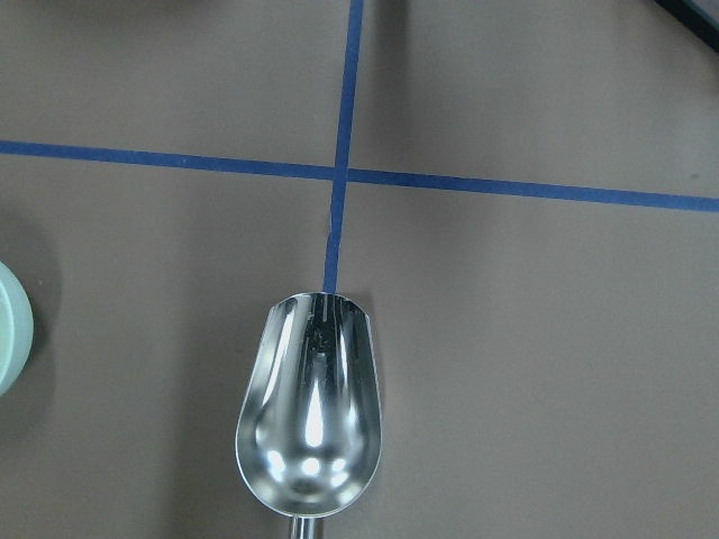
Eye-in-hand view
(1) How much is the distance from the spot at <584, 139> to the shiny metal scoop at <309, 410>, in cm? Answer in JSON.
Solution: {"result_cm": 27.8}
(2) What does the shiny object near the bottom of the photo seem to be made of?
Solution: Polished metal, possibly stainless steel
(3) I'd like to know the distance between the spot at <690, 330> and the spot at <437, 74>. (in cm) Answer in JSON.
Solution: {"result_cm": 26.3}
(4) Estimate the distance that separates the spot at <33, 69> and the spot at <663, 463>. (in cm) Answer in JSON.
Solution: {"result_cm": 55.5}
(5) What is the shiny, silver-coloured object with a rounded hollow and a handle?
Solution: It is a scoop.
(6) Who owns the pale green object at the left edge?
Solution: The photo can't show who owns the pale green object.
